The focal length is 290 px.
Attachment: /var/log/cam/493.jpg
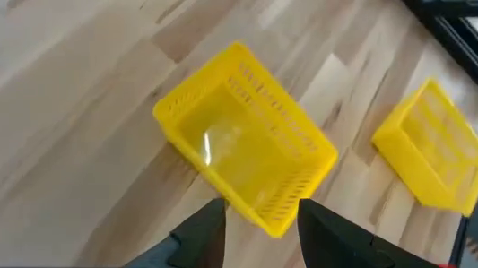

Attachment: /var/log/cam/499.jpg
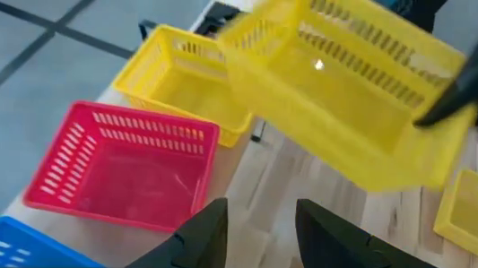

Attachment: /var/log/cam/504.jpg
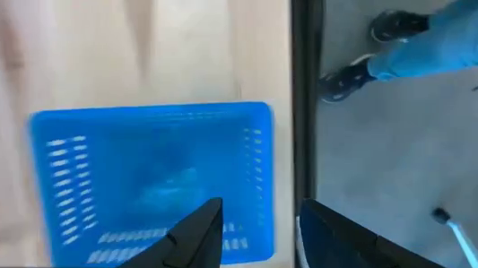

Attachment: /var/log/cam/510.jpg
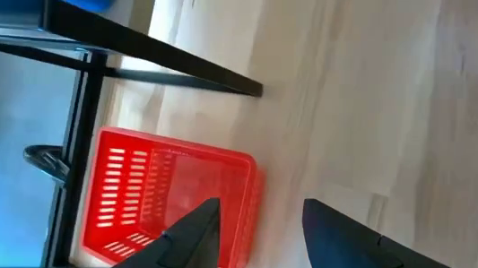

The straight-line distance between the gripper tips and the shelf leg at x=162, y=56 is 0.089 m.
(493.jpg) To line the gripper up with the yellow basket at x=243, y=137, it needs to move 0.008 m left.
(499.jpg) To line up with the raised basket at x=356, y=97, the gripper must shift right.
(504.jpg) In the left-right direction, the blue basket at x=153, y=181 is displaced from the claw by 0.086 m left.
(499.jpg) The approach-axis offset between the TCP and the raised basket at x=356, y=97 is 0.179 m.
